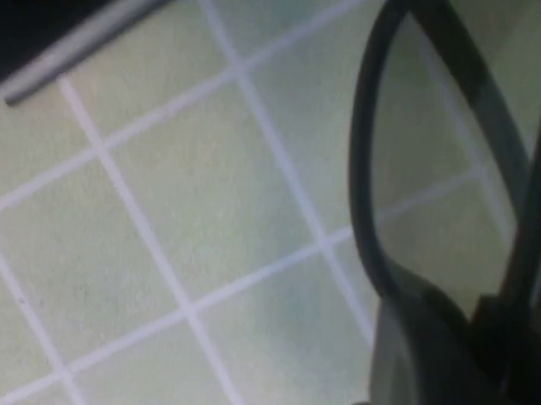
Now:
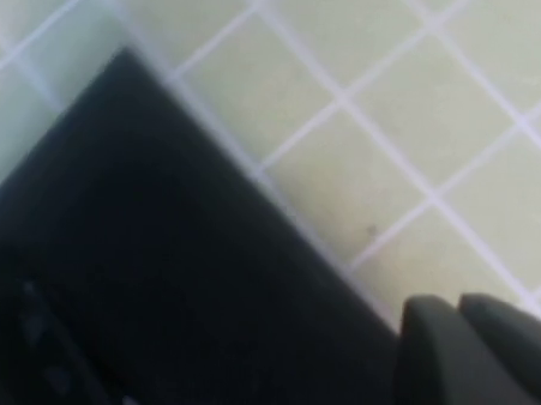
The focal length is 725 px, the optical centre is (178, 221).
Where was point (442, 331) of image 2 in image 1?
on the gripper
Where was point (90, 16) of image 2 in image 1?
out of view
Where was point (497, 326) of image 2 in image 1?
on the gripper
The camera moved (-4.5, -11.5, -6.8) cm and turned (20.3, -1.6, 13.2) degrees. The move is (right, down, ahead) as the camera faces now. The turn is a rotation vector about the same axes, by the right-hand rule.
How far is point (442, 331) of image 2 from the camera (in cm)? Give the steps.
In image 1: it moves with the camera, so can't triangulate
Depth by eye ≈ 9.9 cm
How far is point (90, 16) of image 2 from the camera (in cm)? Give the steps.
In image 1: out of view, so can't triangulate
Depth by eye ≈ 29.8 cm
